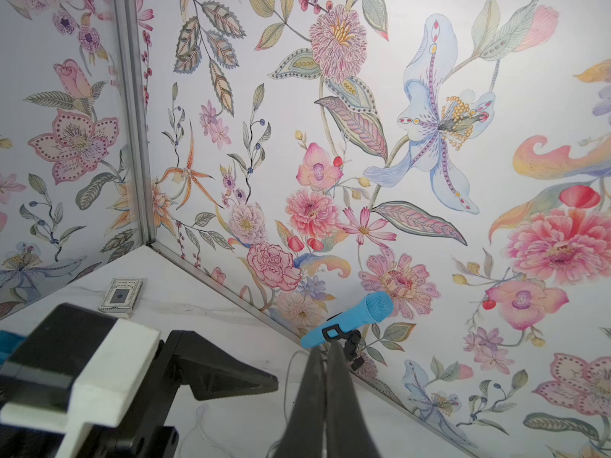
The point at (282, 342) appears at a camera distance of 66.6 centimeters.
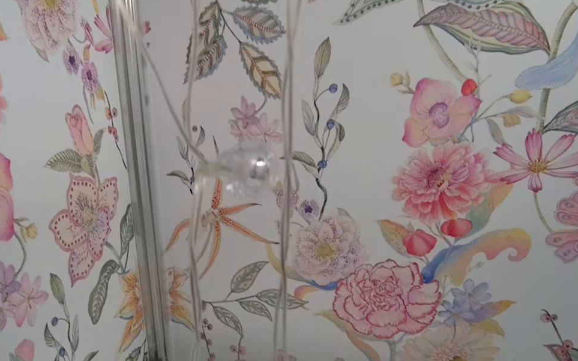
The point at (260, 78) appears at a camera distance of 64.9 centimeters.
